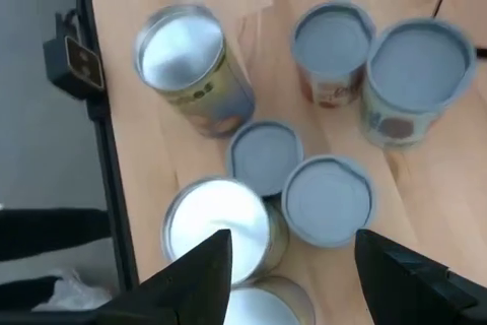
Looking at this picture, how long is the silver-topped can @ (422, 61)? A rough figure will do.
around 0.10m
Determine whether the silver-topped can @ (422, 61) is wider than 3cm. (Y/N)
Y.
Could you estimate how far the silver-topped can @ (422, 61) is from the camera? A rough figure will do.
I'd say 0.21m.
